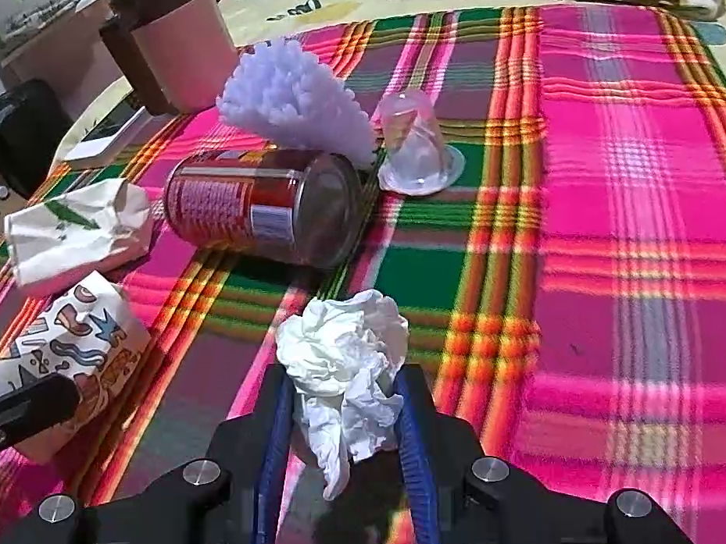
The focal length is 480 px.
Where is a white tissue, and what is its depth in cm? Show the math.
Location: (341, 351)
Edges: (330, 300), (376, 450)
Size in pixels = sqrt((376 - 330)^2 + (450 - 300)^2) = 157 px
Actual size: about 3.8 cm
Distance from the camera = focal length * actual size / size in pixels = 480 * 3.8 / 157 = 11.6 cm
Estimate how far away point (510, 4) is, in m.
0.559
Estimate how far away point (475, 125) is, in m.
0.257
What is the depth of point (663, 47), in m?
0.257
